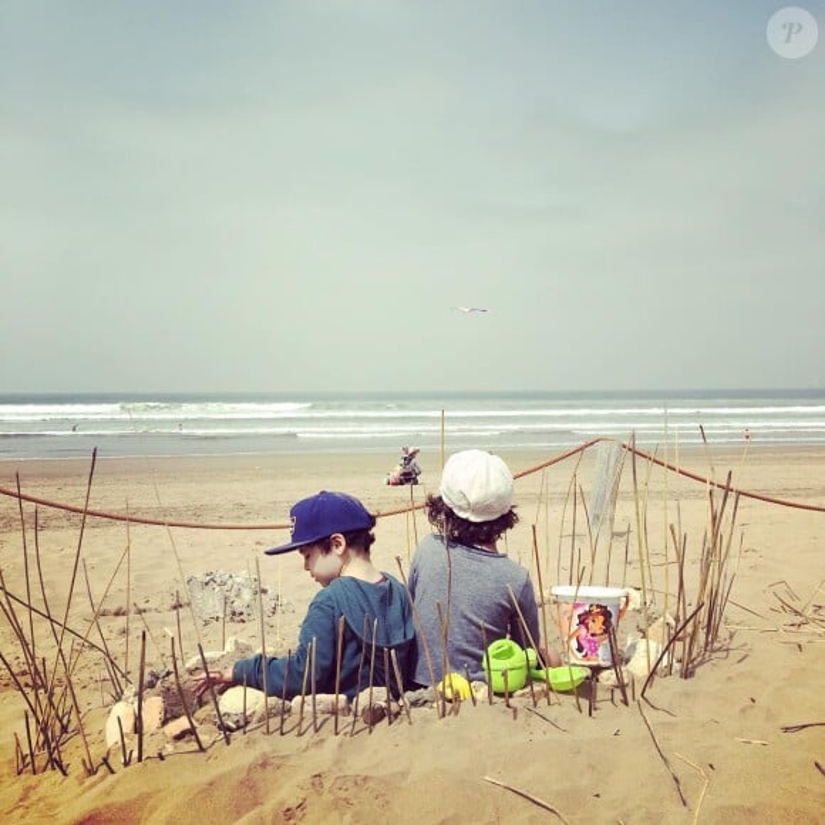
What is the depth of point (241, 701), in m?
2.164
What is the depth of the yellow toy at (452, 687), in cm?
216.6
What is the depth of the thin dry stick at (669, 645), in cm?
219.0
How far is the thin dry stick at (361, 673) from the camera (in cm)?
202.7
